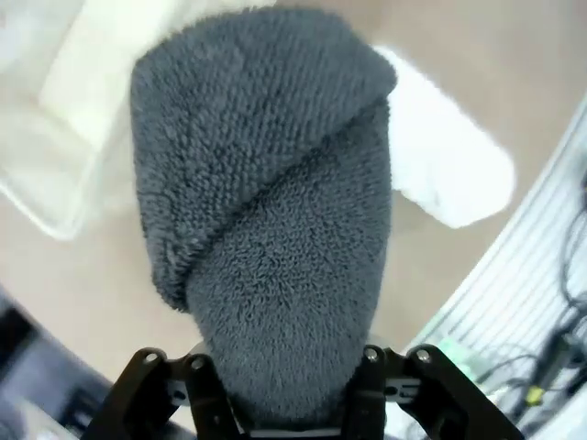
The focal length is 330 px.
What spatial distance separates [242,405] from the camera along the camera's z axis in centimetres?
9.3

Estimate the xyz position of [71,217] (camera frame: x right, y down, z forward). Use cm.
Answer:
(-16.5, -0.6, 21.1)

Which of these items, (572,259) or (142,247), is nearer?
(142,247)

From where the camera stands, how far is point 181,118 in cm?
7.3

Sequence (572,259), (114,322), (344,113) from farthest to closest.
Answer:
1. (572,259)
2. (114,322)
3. (344,113)

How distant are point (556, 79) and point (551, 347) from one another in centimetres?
51.1

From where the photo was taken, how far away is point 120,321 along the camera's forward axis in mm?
379

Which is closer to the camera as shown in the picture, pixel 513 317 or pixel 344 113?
pixel 344 113

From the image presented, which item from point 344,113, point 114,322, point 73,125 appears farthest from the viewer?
point 114,322

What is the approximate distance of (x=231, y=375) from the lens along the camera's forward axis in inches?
3.61

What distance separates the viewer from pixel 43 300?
0.39 meters

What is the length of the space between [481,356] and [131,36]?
0.71 meters

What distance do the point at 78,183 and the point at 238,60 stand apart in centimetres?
25.8

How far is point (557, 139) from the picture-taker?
0.884 ft

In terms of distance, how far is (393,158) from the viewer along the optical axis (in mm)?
235

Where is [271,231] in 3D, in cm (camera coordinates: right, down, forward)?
(-0.5, 0.2, 8.1)

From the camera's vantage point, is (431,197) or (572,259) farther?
(572,259)

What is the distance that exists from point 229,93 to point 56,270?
438 mm

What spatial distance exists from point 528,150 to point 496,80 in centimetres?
8.0

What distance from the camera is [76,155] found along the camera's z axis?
0.29 m

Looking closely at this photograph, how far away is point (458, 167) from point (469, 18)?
165 mm

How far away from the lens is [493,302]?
1.580 ft

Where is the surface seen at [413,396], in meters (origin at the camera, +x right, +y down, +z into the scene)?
(0.042, 0.060, 0.100)
